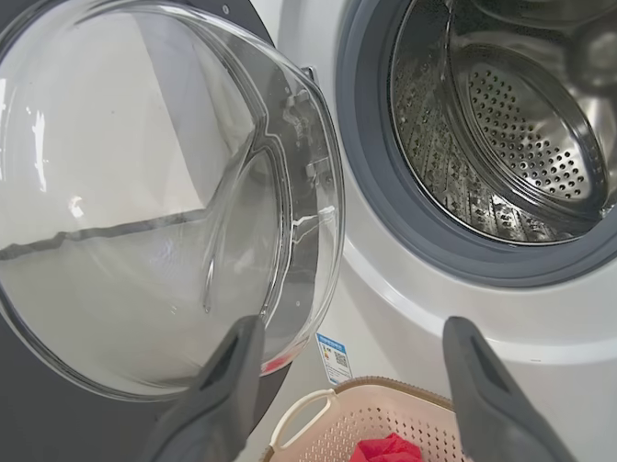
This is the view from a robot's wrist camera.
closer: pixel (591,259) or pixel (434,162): Pixel (591,259).
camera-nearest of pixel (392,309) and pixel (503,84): Pixel (392,309).
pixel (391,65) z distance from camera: 48.2 centimeters.
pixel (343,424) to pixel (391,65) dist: 44.0 centimeters.
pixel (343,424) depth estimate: 57.0 centimeters.
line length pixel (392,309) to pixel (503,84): 38.0 centimeters.
